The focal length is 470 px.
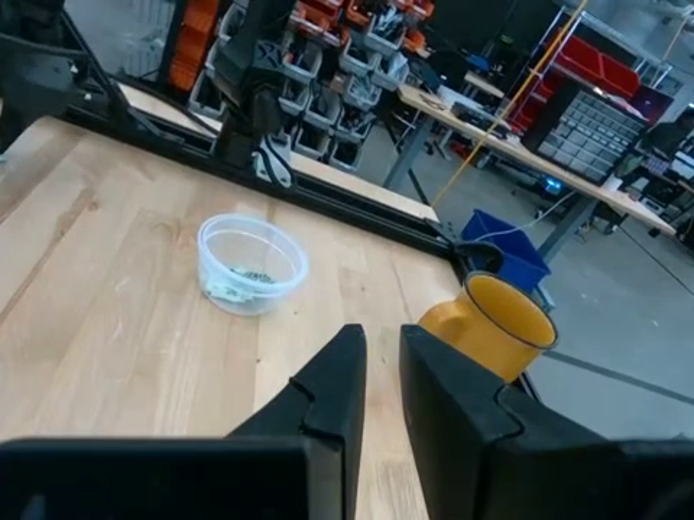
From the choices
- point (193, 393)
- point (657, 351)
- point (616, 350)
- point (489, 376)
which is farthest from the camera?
point (657, 351)

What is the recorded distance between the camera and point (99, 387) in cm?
31.4

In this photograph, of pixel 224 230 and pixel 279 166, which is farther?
pixel 279 166

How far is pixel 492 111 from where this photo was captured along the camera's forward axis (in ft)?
8.245

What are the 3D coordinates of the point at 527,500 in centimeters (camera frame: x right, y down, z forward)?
(1.9, 2.6, 5.1)

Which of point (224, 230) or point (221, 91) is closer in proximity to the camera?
point (224, 230)

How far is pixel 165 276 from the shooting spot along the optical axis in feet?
1.400

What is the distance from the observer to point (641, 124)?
243.5 cm

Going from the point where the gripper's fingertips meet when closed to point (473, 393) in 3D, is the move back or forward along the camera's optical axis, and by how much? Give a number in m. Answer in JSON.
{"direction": "back", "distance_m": 0.038}

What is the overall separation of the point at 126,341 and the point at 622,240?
585.4 centimetres

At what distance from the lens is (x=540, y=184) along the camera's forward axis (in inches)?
185.45

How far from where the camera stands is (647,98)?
13.500ft

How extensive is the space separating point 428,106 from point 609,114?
97.2 centimetres

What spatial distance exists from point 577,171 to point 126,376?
268.1 cm

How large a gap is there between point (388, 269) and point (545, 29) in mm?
4208

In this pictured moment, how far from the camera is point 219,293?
41.9cm

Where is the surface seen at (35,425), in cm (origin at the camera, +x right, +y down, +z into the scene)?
(-19.0, 10.1, 27.6)

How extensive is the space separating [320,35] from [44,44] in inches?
70.02

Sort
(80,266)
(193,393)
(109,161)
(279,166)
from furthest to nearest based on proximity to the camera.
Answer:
(279,166) → (109,161) → (80,266) → (193,393)

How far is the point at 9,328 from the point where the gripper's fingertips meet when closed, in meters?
0.321

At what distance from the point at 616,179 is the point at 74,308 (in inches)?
115.58

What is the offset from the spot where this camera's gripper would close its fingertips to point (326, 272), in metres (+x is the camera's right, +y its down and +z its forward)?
(-0.033, -0.004, 0.445)

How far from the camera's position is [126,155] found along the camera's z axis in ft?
1.826

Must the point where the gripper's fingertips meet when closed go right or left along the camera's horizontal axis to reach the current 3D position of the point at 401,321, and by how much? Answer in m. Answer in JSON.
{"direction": "right", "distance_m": 0.055}

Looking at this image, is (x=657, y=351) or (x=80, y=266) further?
(x=657, y=351)

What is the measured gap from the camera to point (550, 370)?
94.73 inches

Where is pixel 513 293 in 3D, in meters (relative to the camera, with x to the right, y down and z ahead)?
(0.184, 0.038, 0.521)
